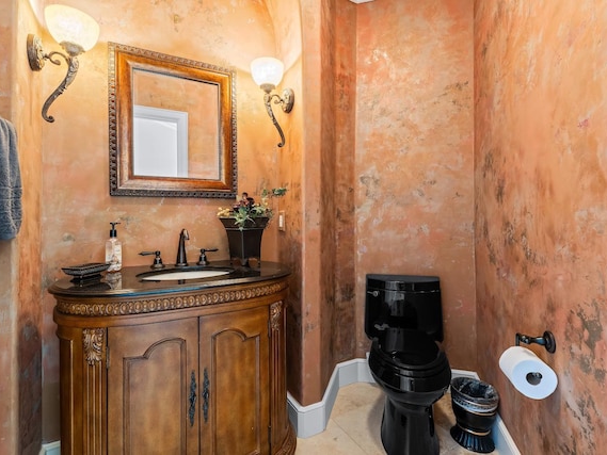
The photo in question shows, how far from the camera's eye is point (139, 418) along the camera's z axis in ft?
3.94

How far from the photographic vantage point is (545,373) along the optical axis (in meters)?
1.16

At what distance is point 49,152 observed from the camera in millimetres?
1493

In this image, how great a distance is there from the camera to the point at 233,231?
69.3 inches

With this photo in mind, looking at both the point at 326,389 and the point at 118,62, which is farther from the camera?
the point at 326,389

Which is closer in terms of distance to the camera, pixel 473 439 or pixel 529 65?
pixel 529 65

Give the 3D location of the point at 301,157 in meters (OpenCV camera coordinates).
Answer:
(-0.01, -0.42, 1.78)

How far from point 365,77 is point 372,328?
1.88 metres

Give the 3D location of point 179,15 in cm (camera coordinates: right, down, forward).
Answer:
(-75, -128, 178)

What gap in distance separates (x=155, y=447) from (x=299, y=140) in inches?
65.4

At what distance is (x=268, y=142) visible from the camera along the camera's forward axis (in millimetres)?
2064

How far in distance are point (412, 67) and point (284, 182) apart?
51.6 inches

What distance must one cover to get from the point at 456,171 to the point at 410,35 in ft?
3.50

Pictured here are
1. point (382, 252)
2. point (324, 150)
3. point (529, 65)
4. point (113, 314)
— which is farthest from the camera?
point (382, 252)

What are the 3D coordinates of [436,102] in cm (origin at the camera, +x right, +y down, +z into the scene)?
(98, -92, 220)

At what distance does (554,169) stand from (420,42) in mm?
1542

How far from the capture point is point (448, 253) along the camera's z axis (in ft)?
7.24

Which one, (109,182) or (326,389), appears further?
(326,389)

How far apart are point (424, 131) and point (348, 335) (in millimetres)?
1632

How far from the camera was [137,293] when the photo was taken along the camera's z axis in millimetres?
1154

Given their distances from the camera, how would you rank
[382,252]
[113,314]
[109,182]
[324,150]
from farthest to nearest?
[382,252]
[324,150]
[109,182]
[113,314]

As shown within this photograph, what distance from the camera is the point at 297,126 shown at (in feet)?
6.00

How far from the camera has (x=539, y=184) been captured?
4.28ft
